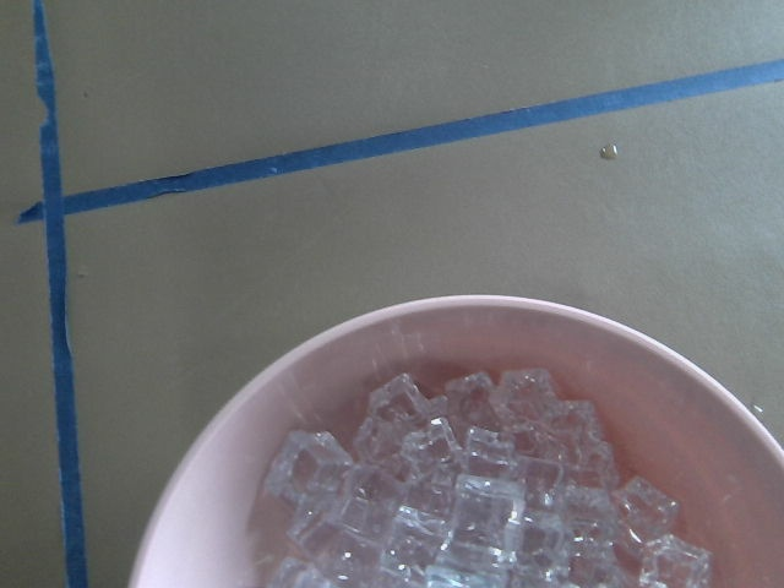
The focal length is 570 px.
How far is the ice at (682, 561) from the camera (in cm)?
19.6
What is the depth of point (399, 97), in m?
0.29
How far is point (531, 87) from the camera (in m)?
0.28
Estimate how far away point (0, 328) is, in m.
0.28
